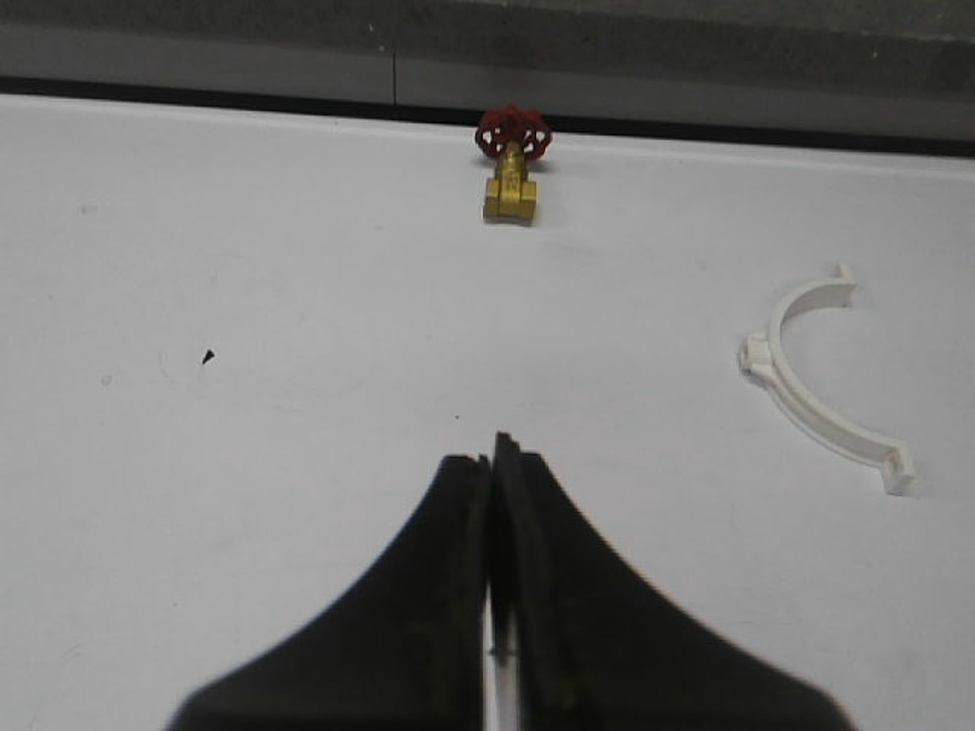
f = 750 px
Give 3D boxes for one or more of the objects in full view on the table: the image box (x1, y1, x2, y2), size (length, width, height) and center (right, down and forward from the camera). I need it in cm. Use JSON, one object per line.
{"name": "white curved plastic part", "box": [739, 263, 916, 495], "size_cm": [14.3, 7.5, 1.8], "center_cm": [18.2, 0.2, 42.7]}

